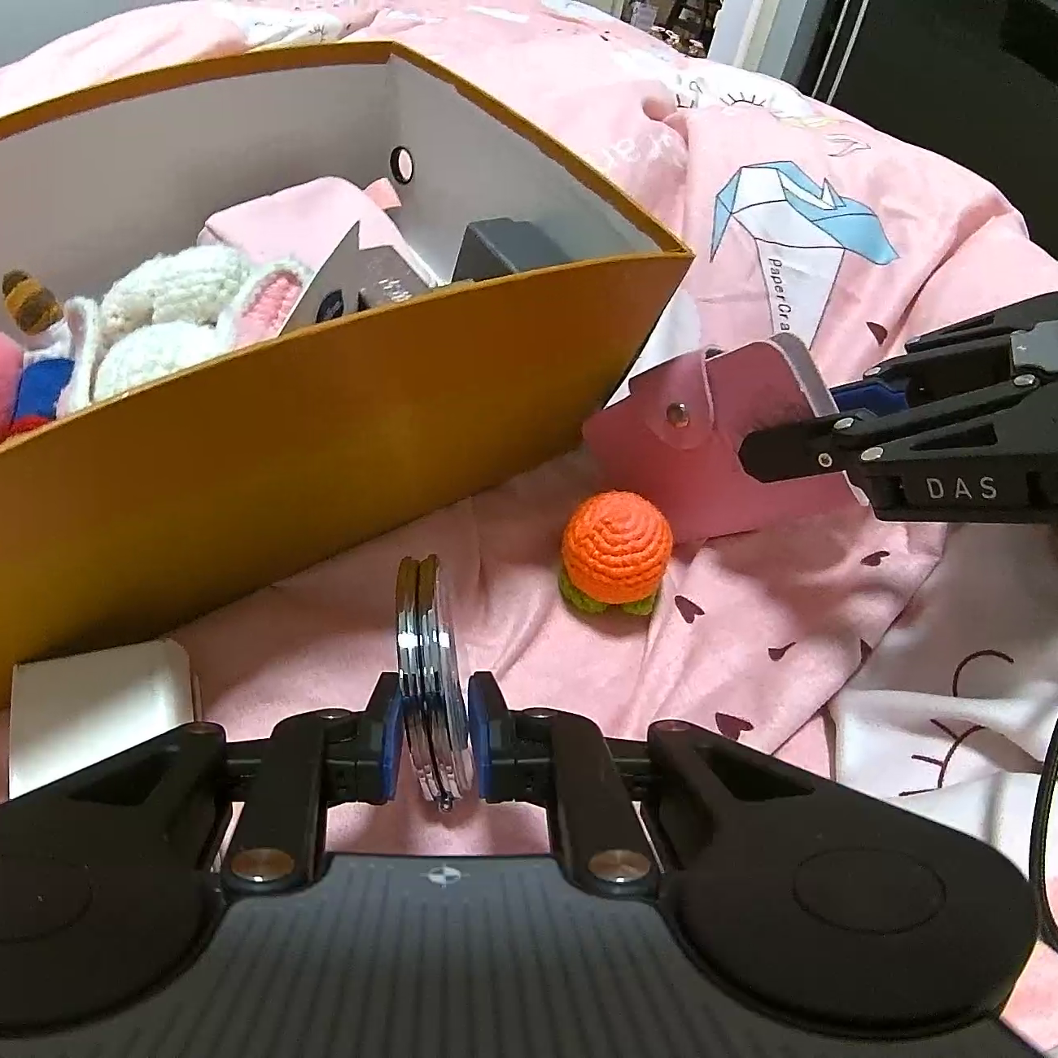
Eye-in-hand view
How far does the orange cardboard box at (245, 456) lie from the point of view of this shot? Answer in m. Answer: Depth: 0.146 metres.
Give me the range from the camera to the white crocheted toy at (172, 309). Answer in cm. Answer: Roughly 17.7 centimetres from the viewpoint.
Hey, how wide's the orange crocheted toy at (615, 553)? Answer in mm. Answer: It measures about 42 millimetres.
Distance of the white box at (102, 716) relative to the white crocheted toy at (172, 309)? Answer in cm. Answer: I'd say 13.1 centimetres.
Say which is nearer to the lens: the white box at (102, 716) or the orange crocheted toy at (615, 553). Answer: The white box, it seems.
